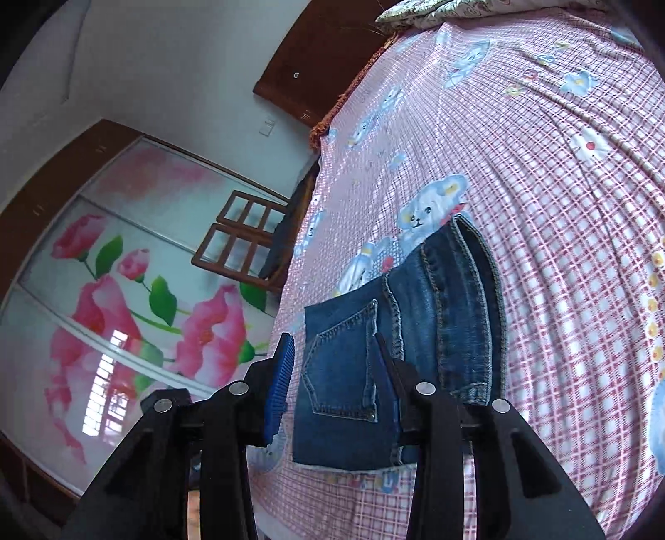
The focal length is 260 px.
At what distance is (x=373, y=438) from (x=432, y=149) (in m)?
0.410

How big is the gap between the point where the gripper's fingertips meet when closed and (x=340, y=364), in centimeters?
17.2

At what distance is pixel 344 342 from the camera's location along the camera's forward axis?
29.5 centimetres

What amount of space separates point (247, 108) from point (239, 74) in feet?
0.985

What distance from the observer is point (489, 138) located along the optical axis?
248 mm

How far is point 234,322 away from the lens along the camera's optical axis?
4.877 feet

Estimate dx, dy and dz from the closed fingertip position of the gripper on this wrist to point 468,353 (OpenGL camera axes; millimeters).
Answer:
(93, -16, -27)

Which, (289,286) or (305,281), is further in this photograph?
(289,286)

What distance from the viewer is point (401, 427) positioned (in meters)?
0.065

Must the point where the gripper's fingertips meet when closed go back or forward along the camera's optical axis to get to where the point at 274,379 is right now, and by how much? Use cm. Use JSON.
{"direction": "back", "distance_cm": 4.3}

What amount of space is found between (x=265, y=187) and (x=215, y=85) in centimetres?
106.2

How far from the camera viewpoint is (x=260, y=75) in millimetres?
1368

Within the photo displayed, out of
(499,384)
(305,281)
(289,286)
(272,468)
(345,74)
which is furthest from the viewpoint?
(345,74)

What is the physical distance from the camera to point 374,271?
371 millimetres

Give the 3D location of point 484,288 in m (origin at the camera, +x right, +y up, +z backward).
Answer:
(0.105, -0.007, -0.156)

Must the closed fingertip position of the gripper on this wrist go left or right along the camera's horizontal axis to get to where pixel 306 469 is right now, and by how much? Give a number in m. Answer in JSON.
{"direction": "left", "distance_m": 0.039}

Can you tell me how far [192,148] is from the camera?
1841 millimetres

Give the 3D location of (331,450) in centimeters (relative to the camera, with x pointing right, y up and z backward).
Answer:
(-0.2, -18.6, -23.1)

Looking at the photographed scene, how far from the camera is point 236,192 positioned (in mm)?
1696

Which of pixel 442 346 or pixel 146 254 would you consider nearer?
pixel 442 346

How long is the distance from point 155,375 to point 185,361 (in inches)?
7.86

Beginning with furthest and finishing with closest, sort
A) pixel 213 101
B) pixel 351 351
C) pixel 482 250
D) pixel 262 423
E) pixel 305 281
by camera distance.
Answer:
pixel 213 101 → pixel 305 281 → pixel 351 351 → pixel 482 250 → pixel 262 423

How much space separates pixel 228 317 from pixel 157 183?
4.014 feet

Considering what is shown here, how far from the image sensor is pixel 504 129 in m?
0.227

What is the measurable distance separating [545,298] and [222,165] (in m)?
2.409

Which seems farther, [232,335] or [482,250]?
[232,335]

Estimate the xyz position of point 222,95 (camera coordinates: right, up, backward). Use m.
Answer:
(-0.853, 1.412, -1.479)
